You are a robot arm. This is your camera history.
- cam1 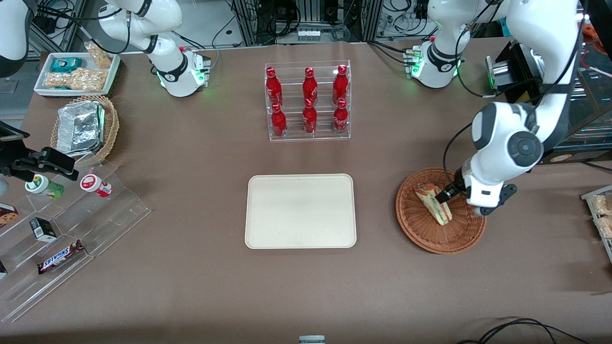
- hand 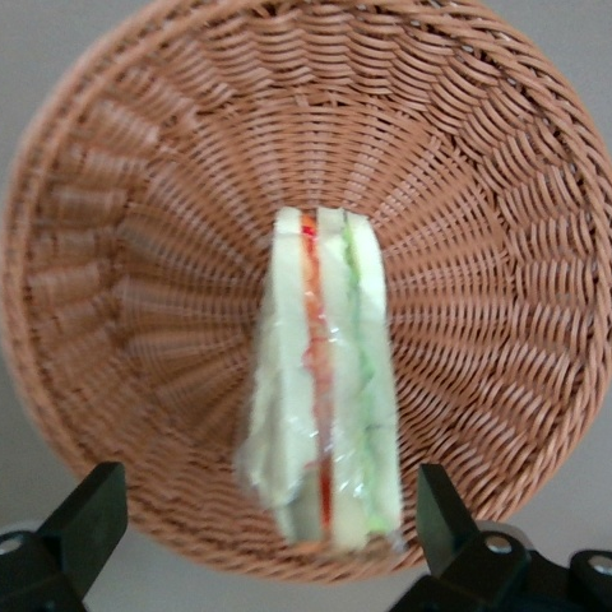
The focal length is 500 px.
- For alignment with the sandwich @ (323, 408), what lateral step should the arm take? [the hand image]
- 1.6 cm right.
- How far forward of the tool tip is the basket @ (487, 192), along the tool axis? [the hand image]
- About 11.0 cm.
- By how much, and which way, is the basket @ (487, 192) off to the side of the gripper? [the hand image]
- 10.4 cm right.
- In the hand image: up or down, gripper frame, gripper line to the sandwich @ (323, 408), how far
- 1.5 cm up.
